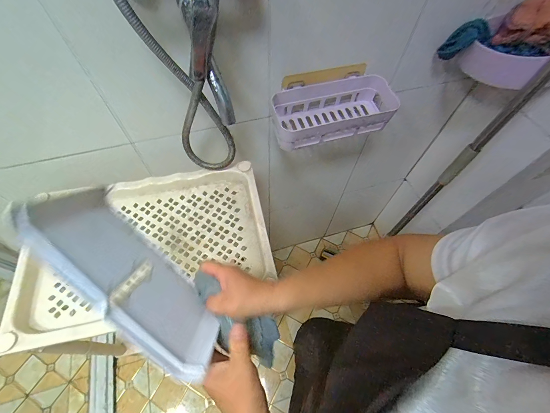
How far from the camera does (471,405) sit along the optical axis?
0.19m

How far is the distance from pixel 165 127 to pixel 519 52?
0.75 meters

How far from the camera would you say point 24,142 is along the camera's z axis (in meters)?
0.54

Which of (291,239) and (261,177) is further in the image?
(291,239)

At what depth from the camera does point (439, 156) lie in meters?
0.95

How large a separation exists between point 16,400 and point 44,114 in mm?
1287

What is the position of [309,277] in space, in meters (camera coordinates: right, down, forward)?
(0.046, 0.095, 0.354)

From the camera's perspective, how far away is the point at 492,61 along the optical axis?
489mm

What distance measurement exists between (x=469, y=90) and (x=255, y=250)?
0.68m

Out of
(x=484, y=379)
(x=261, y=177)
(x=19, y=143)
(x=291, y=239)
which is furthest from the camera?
(x=291, y=239)

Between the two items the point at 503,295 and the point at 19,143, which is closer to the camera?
the point at 503,295

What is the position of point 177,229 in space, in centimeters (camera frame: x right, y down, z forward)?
(-20.8, 4.9, 55.9)

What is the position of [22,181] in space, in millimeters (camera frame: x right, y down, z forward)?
(-566, -57, 590)

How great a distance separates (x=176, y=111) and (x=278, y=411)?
1178 millimetres

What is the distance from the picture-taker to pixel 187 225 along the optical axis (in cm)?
56.6

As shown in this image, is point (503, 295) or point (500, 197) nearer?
point (503, 295)

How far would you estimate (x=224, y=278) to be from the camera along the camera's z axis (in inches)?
13.46

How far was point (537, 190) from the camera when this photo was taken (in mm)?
817

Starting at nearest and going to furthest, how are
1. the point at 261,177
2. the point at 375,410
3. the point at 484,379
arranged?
the point at 484,379 → the point at 375,410 → the point at 261,177

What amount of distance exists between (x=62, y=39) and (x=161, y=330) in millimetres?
439

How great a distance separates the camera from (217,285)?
0.35 m

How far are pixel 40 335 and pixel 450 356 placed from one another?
0.56 m

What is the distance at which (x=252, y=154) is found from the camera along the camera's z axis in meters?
0.74
